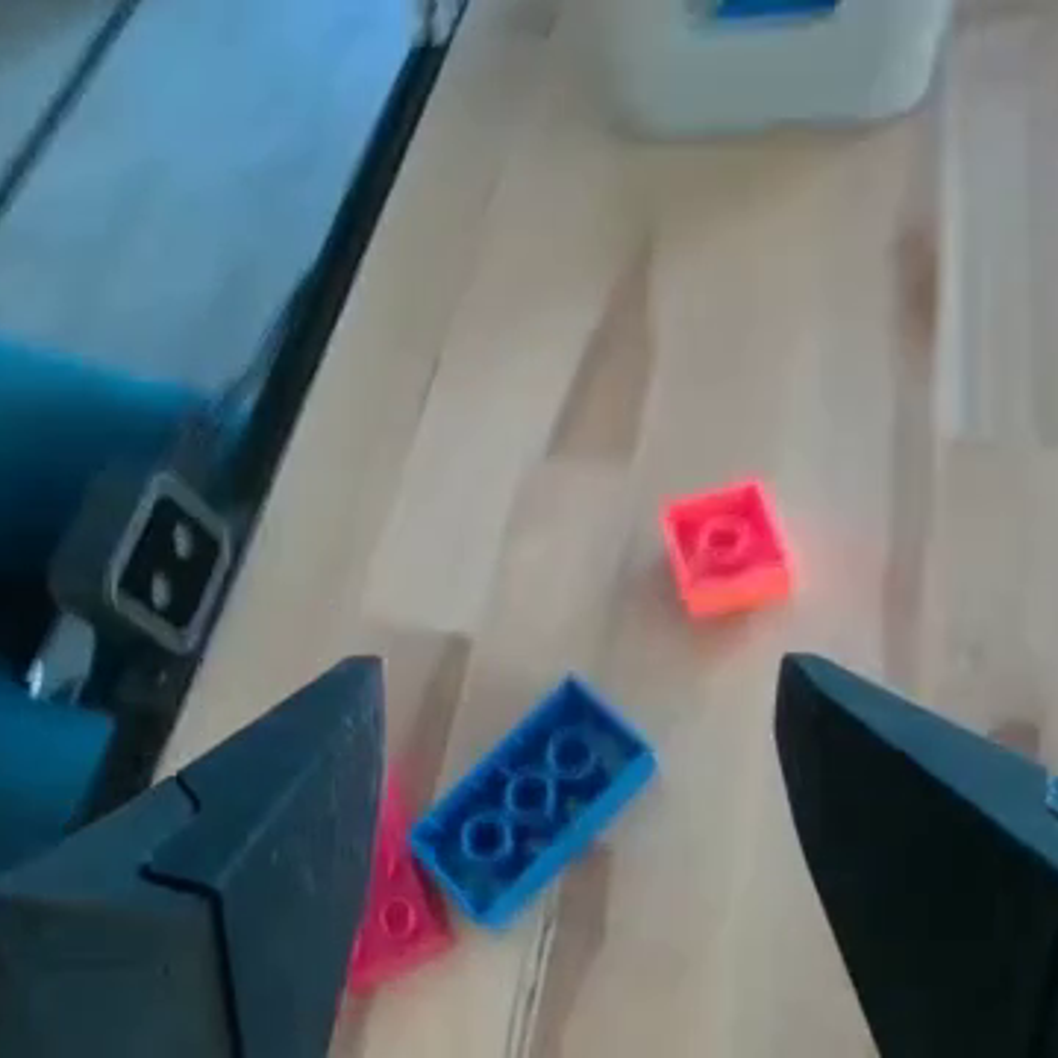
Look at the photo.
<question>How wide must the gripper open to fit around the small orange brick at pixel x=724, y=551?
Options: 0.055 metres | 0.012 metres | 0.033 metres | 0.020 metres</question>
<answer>0.033 metres</answer>
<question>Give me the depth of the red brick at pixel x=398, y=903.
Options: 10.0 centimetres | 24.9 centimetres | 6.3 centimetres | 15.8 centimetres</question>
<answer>24.9 centimetres</answer>
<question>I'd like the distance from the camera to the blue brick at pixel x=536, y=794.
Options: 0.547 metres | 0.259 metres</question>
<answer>0.259 metres</answer>
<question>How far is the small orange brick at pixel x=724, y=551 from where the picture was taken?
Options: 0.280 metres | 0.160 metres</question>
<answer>0.280 metres</answer>
